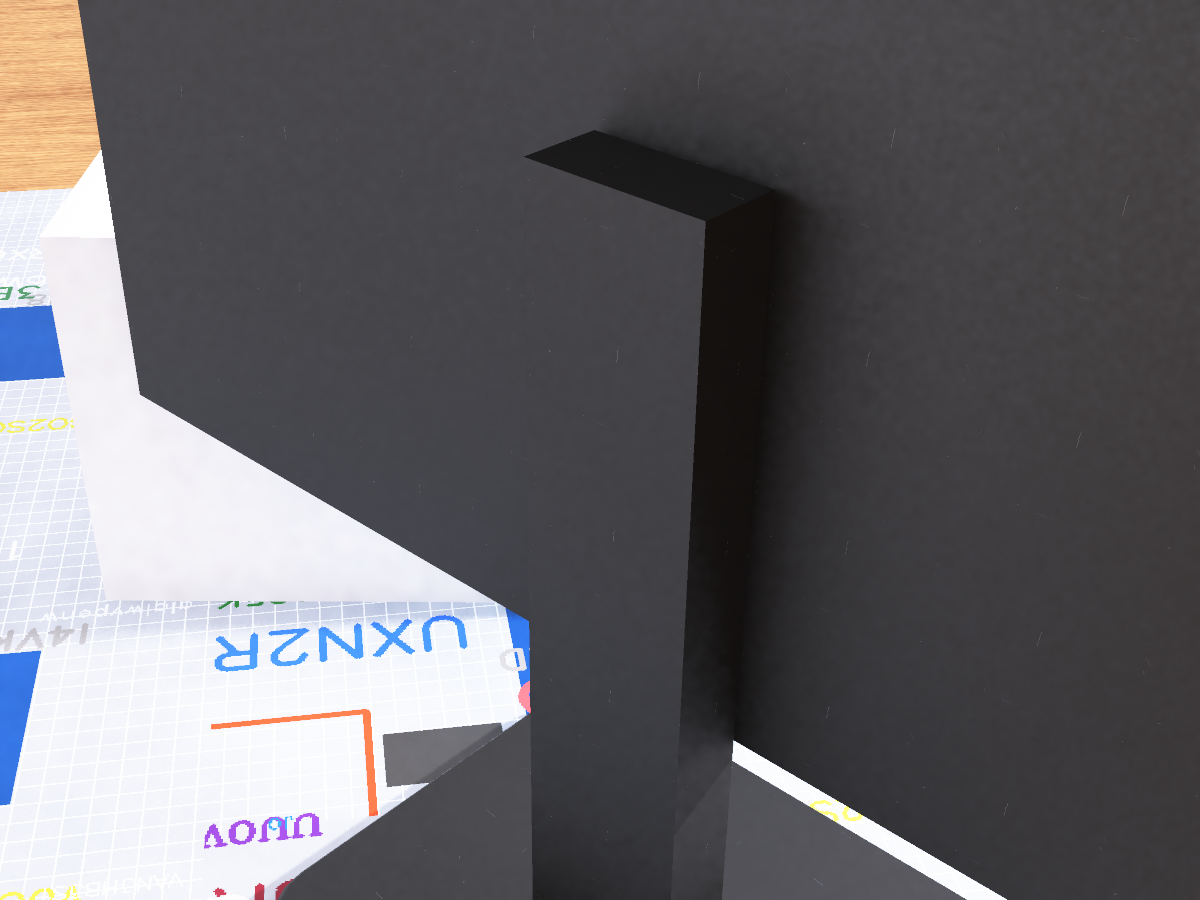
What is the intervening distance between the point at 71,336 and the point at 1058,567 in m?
0.42

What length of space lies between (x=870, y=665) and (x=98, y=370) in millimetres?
361

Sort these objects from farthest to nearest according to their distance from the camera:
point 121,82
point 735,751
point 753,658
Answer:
point 735,751 > point 121,82 > point 753,658

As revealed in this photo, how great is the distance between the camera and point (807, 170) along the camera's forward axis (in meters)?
0.35

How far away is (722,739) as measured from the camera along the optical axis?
1.446 feet

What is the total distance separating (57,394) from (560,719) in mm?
484

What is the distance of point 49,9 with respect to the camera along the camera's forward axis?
4639 mm

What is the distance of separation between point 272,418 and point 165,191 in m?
0.09

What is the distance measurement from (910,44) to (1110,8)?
0.04 m

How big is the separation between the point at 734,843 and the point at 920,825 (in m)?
0.16

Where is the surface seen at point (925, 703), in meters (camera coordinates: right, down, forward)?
(0.080, 0.062, 0.393)

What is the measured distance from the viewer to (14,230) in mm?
1020

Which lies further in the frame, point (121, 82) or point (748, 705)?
point (121, 82)

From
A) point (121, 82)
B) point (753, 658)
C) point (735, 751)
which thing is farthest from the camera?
point (735, 751)

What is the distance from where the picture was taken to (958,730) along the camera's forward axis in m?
0.39

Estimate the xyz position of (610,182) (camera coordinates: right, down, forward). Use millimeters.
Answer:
(2, -61, 363)

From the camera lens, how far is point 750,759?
60.8cm

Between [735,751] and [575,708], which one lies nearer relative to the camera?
[575,708]

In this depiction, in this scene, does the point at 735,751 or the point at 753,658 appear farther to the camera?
the point at 735,751

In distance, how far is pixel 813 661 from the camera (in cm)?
41.4

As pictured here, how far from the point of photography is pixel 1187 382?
311 mm

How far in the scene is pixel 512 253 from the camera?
1.419 feet

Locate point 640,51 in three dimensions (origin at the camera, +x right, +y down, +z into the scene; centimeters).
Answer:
(0.9, -9.3, 37.4)
